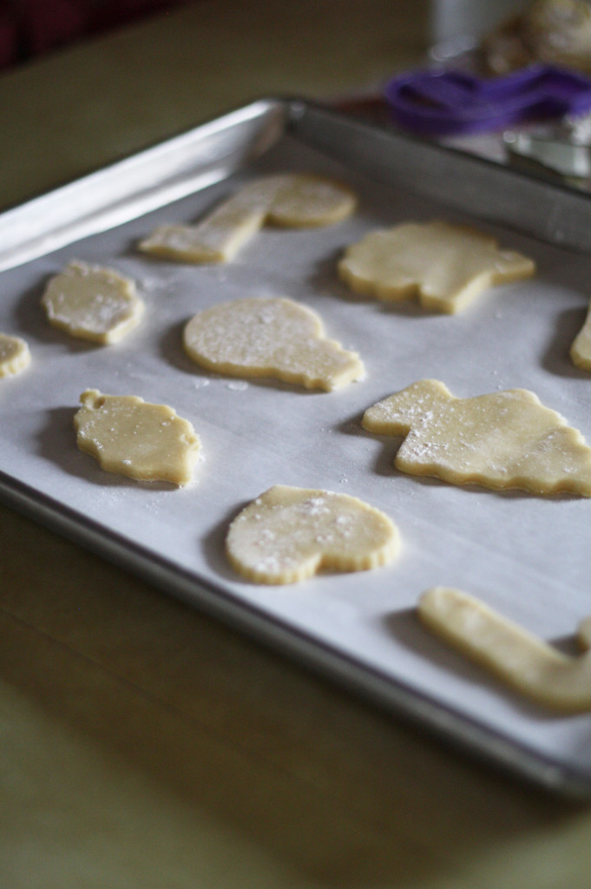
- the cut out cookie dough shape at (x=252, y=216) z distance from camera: 26.5 inches
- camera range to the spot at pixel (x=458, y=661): 18.4 inches
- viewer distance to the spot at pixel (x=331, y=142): 28.4 inches
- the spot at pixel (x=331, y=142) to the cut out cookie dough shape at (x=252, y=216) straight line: 2.9 inches
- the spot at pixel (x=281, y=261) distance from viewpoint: 25.9 inches
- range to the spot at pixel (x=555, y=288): 24.6 inches
